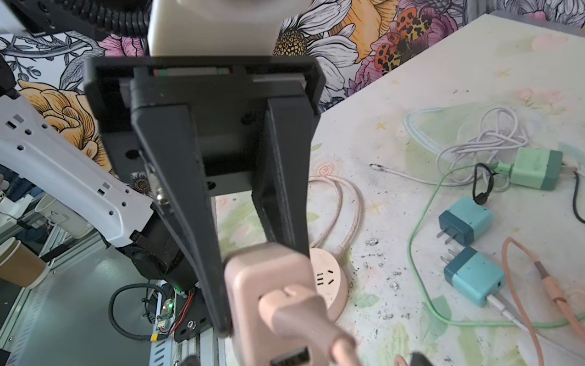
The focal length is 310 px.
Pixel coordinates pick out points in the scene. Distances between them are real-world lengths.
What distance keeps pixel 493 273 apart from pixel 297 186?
28.1cm

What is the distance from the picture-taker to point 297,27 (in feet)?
2.166

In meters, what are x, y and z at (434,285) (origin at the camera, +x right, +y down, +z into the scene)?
(0.164, 0.111, 0.345)

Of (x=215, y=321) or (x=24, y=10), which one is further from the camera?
(x=24, y=10)

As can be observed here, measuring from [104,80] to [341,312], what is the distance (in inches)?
13.40

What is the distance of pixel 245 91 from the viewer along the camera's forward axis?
0.128m

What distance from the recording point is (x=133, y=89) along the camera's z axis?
11.7 centimetres

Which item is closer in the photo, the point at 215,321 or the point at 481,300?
the point at 215,321

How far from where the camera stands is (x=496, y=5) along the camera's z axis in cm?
69.6

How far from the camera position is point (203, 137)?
14.0cm

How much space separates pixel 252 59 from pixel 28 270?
0.921 m

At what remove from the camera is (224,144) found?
0.487ft

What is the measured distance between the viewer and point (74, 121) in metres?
0.657

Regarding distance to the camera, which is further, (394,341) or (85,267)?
(85,267)

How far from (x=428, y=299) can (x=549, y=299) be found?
11.1 cm

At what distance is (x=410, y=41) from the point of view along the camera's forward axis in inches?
28.88

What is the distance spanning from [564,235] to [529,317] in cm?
9.9

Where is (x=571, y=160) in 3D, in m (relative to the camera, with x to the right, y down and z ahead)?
(0.346, -0.025, 0.369)

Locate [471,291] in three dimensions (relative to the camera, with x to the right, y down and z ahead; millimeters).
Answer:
(181, 103, 301)

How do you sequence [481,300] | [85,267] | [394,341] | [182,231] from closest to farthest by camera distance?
[182,231]
[481,300]
[394,341]
[85,267]

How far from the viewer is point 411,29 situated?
719mm

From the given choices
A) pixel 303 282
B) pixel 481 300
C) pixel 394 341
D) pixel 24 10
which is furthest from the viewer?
pixel 394 341

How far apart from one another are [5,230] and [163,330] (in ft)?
3.231
